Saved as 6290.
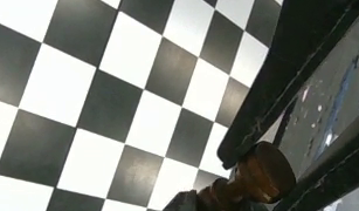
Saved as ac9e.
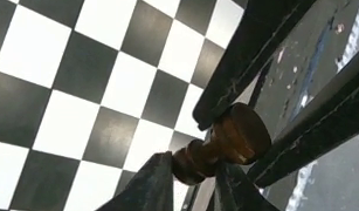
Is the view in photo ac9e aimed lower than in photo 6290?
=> yes
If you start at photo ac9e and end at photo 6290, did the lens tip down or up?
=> up
